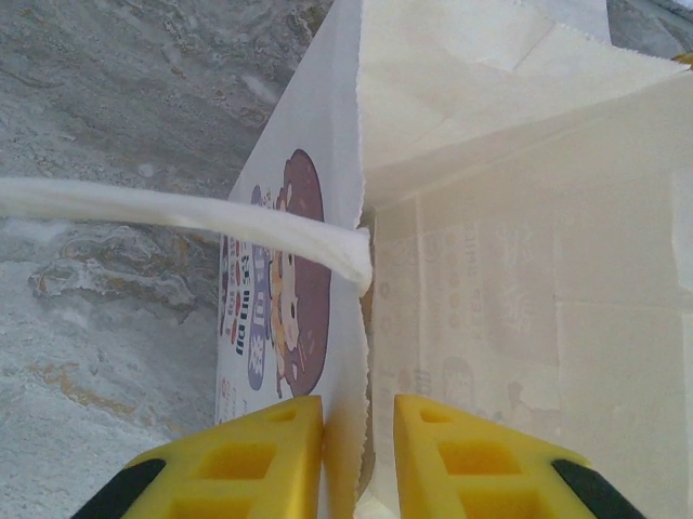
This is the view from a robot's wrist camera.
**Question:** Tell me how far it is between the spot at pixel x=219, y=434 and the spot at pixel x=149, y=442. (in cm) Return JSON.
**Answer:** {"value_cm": 27.8}

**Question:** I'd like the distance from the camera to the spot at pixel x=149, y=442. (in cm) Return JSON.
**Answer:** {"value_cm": 30.1}

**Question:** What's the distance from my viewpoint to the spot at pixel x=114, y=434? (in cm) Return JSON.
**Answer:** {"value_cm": 29.2}

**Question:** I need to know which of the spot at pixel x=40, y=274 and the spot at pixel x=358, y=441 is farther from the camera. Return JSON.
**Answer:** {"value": "spot at pixel x=40, y=274"}

